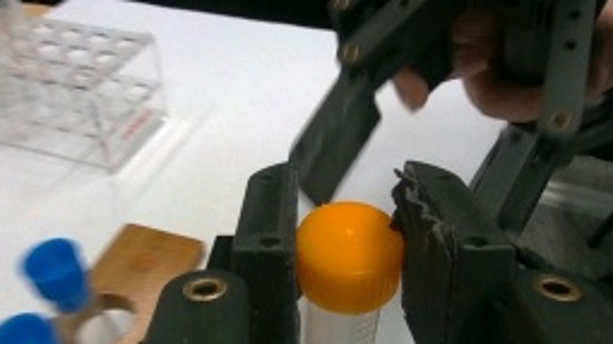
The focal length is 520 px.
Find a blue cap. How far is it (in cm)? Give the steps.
Pixel: (54, 268)
Edge pixels: (43, 242), (69, 311)
Span in the image = √((69 - 43)² + (311 - 242)²) = 74 px
True span ≈ 2.2 cm
Depth = focal length × true span / span in the image = 520 × 2.2 / 74 = 15.5 cm
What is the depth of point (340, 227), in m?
0.093
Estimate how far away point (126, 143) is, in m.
0.378
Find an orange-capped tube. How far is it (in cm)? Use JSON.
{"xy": [347, 241], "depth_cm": 9.0}
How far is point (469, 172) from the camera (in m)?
0.382
